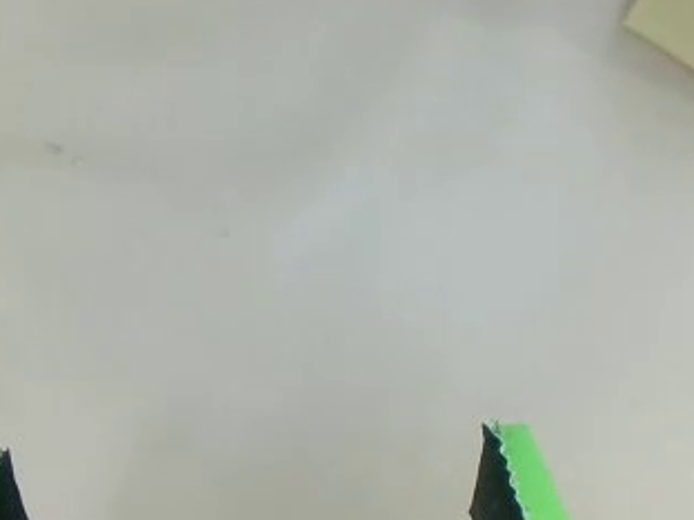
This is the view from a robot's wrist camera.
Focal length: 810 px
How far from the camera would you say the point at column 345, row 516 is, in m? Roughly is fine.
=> 0.35 m.
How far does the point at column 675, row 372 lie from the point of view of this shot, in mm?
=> 360 mm.
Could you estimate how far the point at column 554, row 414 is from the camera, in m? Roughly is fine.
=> 0.36 m.
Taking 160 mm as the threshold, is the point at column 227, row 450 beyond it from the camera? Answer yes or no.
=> Yes.
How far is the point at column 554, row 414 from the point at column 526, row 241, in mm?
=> 80 mm.
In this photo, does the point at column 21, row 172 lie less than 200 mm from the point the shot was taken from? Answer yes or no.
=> No.
